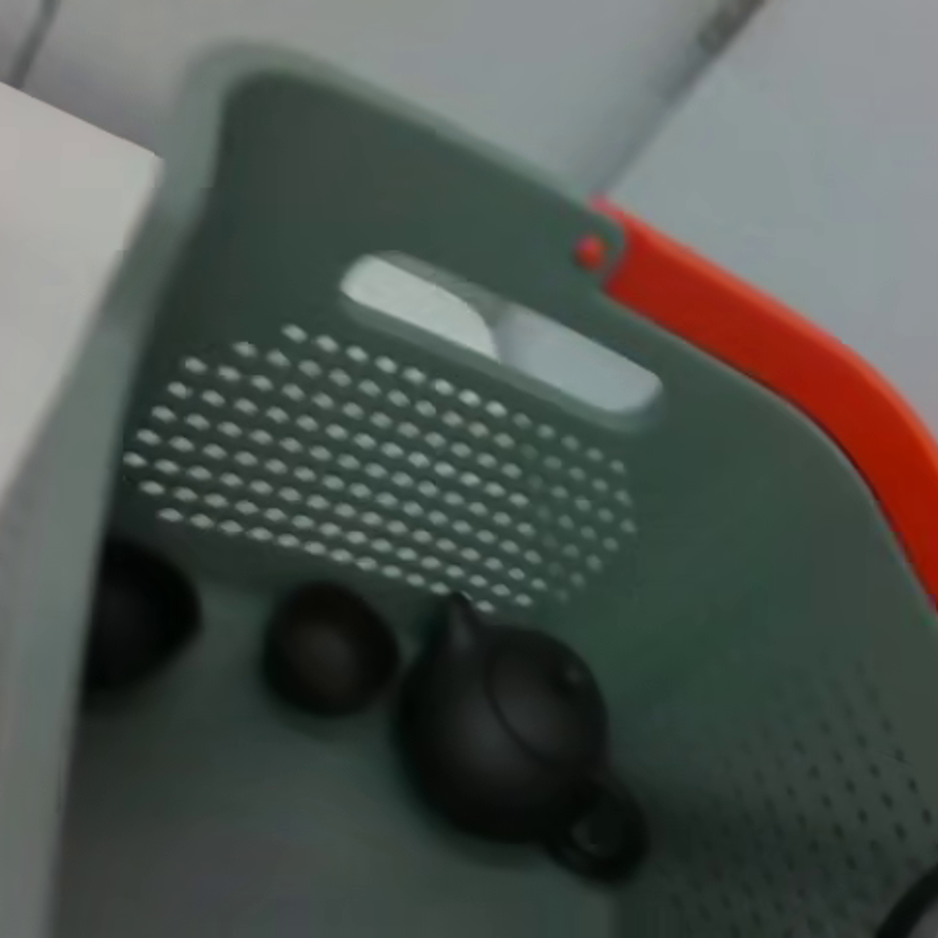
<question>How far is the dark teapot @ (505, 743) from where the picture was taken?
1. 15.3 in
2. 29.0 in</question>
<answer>1</answer>
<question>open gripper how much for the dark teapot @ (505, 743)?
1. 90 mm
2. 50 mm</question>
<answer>1</answer>
